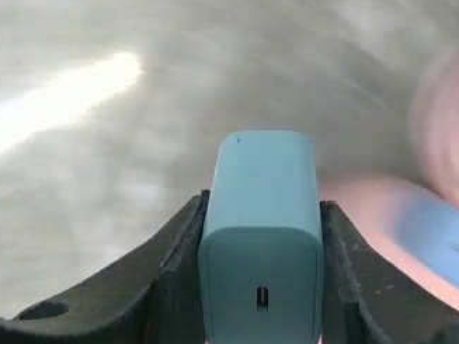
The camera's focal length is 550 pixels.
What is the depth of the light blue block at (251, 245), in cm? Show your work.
Physical size: about 2.5 cm
Opposite edges: (201, 245), (322, 245)
Size in the image = 322 - 201 = 121 px
Distance from the camera = focal length * physical size / size in the image = 550 * 2.5 / 121 = 11.4 cm
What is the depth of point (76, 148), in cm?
26.0
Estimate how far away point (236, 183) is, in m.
0.131
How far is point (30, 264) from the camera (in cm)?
26.1
